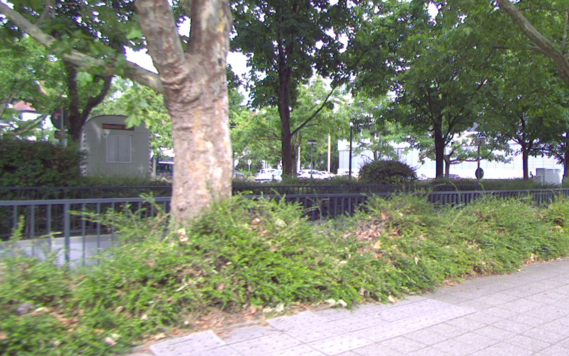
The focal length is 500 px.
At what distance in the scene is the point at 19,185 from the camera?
991 cm

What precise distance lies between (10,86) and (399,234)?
68.2ft

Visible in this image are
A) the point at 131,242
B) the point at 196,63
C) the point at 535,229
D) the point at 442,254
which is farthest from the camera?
the point at 535,229

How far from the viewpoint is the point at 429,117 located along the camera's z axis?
27809mm

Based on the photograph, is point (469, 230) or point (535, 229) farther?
point (535, 229)

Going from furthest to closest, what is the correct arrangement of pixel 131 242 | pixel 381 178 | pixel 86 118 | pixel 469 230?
1. pixel 381 178
2. pixel 86 118
3. pixel 469 230
4. pixel 131 242

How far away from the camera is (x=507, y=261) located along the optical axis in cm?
670

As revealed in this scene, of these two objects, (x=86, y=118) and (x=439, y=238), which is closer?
(x=439, y=238)

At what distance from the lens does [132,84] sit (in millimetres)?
5340

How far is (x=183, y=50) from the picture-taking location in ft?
15.1

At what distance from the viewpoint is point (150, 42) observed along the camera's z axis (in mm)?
4512

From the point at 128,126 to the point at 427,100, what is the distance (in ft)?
61.9

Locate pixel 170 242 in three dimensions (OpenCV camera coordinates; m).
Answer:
(-1.03, 0.56, 4.74)

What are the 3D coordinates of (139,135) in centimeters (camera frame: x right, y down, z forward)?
(-1643, -466, 5994)

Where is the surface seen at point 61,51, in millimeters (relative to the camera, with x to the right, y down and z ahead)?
(-2578, -1418, 6184)

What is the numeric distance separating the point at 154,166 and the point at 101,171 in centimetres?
4279

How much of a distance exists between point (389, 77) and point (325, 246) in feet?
63.5

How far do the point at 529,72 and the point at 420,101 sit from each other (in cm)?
801

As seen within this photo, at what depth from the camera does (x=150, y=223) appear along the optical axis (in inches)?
197

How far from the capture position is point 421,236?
6.27 m

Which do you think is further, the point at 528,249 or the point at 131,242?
the point at 528,249

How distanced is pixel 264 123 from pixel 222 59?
78.7 ft

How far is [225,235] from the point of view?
15.5 ft
